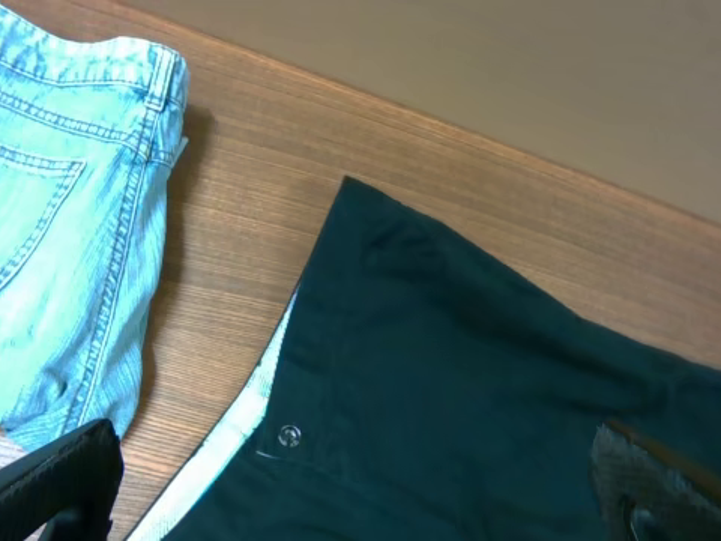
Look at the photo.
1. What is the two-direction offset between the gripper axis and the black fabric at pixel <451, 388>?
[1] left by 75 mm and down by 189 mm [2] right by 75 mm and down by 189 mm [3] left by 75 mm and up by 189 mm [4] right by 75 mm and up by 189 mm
2
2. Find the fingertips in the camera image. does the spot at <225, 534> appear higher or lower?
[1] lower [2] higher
1
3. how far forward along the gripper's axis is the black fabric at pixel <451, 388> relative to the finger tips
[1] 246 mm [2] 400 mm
1
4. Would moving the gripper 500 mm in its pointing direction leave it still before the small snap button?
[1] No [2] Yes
1
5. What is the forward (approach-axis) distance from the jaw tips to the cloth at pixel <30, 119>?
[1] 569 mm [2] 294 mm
2
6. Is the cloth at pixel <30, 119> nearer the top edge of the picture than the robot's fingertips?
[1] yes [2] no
1
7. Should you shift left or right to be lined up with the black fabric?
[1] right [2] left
1
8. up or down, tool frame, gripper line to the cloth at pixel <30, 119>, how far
Up by 17 mm
